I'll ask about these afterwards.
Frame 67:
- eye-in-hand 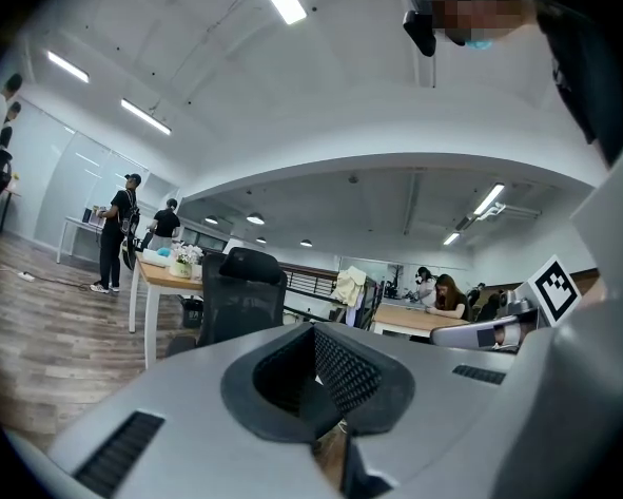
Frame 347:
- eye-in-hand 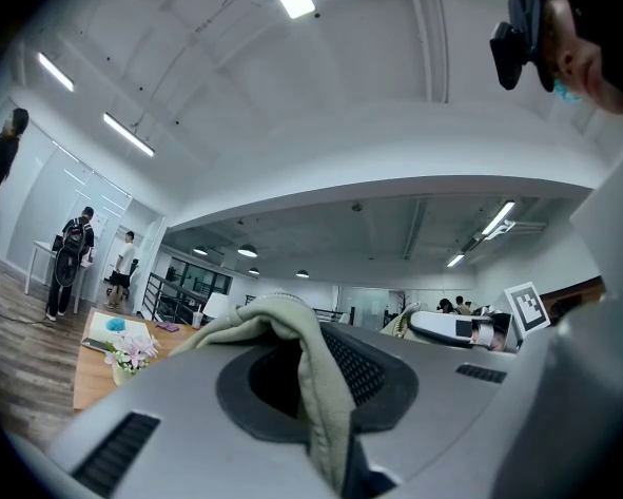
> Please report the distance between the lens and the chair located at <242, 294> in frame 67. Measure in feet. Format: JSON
{"estimate_ft": 2.7}
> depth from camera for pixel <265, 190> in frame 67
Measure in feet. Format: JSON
{"estimate_ft": 14.9}
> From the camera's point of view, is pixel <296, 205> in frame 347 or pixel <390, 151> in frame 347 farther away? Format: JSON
{"estimate": "pixel <296, 205> in frame 347"}
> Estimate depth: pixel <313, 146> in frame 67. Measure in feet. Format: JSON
{"estimate_ft": 5.7}
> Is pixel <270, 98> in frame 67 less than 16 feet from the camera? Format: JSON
{"estimate": true}
